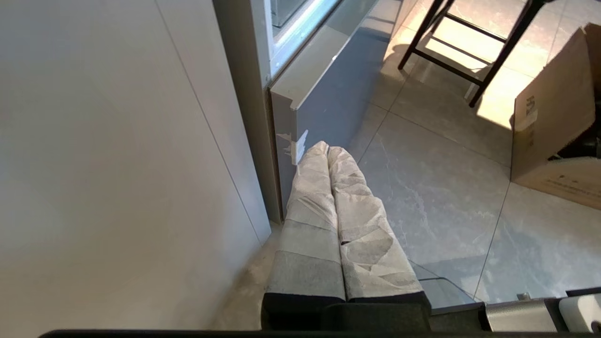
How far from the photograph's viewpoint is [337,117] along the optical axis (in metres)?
0.786

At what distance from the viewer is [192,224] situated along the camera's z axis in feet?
1.733

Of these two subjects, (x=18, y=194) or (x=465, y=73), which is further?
(x=465, y=73)

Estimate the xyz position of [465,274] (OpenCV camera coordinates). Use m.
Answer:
(0.617, 0.371, 1.128)

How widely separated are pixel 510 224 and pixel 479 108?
572 mm

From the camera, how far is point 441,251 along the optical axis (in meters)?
1.162

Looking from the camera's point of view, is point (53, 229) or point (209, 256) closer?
point (53, 229)

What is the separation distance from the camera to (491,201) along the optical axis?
1.252 meters

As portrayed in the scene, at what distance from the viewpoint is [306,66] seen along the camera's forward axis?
51.2cm

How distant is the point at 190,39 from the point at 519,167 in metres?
1.398

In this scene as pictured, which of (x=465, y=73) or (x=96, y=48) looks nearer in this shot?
(x=96, y=48)

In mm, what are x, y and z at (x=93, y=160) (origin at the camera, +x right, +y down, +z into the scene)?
(-189, -13, 280)

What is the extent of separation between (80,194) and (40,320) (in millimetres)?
145

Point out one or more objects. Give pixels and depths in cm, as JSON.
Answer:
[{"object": "beige cabinet", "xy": [118, 141], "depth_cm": 29.4}]

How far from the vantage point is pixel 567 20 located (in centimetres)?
173.0

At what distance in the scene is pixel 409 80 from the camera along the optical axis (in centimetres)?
151.7

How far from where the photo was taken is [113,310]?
0.423 m

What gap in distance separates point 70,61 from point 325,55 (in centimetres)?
38.9
